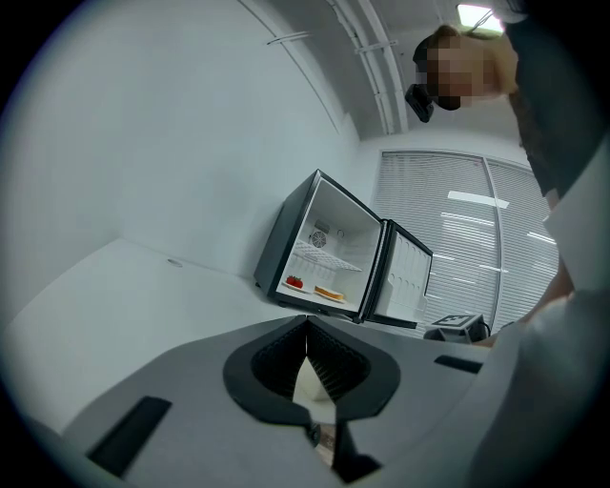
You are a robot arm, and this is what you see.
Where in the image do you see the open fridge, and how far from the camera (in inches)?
x=328, y=256, 22.3 inches

